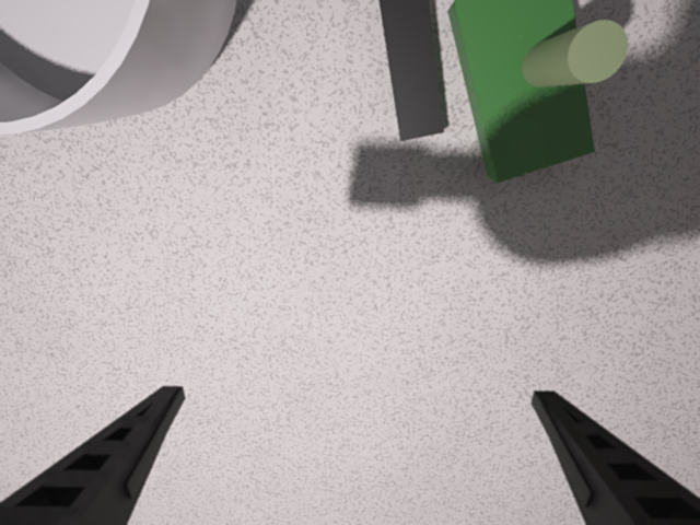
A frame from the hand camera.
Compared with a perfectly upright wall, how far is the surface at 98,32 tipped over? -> around 90 degrees
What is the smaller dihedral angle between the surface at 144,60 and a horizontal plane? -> around 89 degrees
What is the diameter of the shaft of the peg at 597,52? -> around 17 mm
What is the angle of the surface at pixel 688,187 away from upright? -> around 90 degrees
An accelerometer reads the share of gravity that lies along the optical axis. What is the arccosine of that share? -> around 23 degrees
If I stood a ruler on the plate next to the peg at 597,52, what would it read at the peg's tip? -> around 45 mm
